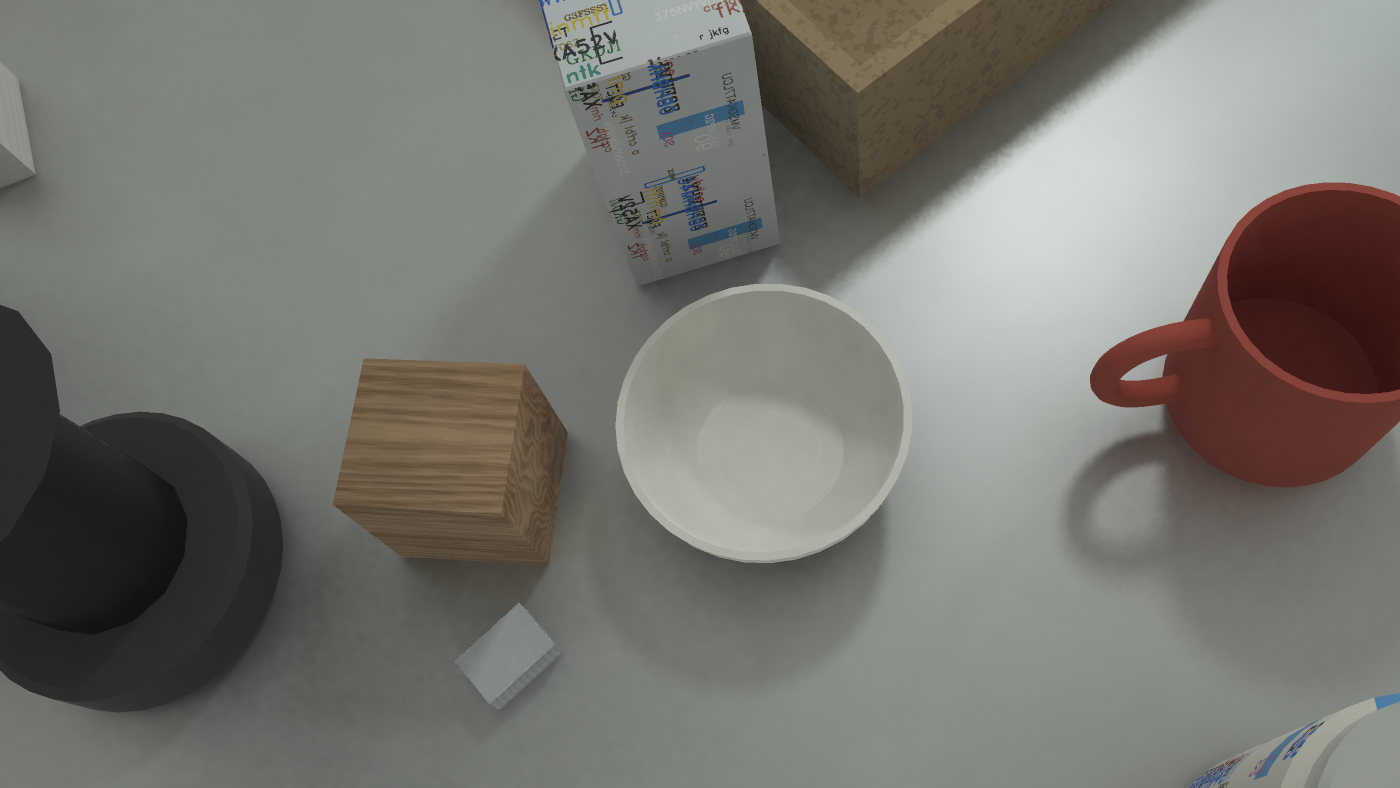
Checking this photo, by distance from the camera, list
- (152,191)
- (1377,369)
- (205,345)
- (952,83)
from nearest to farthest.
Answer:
(1377,369) → (952,83) → (205,345) → (152,191)

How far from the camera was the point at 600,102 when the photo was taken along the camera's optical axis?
0.414m

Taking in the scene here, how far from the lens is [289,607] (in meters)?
0.495

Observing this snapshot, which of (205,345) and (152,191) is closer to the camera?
(205,345)

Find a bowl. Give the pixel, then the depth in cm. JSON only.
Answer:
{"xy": [764, 422], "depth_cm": 49.5}

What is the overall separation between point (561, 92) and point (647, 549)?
0.735 feet

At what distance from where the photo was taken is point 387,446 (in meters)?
0.440

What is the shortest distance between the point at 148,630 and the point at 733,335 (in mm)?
247

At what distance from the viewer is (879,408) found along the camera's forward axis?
1.554ft

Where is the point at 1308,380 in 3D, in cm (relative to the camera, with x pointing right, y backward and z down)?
(23.2, -47.4, -0.5)

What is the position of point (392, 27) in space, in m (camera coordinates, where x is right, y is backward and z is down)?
(-0.149, -0.603, -0.178)

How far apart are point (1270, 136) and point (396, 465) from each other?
1.246ft

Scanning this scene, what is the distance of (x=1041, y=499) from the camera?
47.3 cm

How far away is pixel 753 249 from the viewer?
528mm

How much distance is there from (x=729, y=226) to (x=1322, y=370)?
23.6cm

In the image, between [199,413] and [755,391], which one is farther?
[199,413]

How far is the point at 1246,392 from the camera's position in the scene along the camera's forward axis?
41.4 centimetres

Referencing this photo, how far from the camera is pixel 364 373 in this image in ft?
1.485

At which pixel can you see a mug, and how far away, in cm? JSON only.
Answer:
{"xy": [1303, 321], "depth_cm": 48.3}
